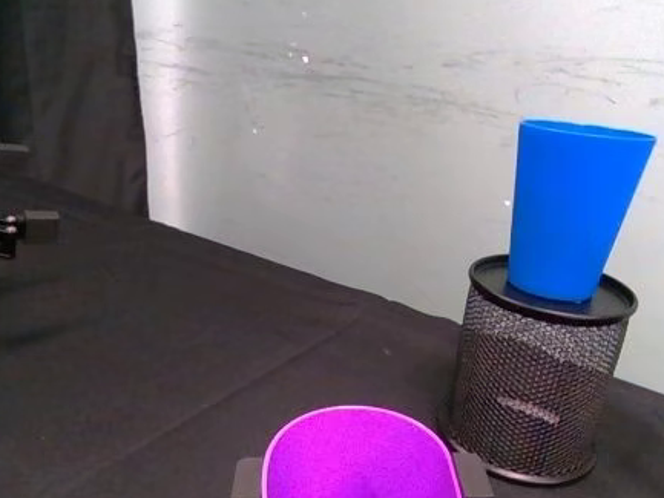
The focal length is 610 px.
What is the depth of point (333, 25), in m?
0.803
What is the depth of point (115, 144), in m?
0.933
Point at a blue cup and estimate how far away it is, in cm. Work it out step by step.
Pixel: (578, 173)
Edge pixels: (515, 206), (623, 218)
Size in the image = √((623 - 515)² + (218 - 206)²) = 109 px
Real size ≈ 4.9 cm
Distance = focal length × real size / size in the image = 610 × 4.9 / 109 = 27.4 cm
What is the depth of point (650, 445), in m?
0.350
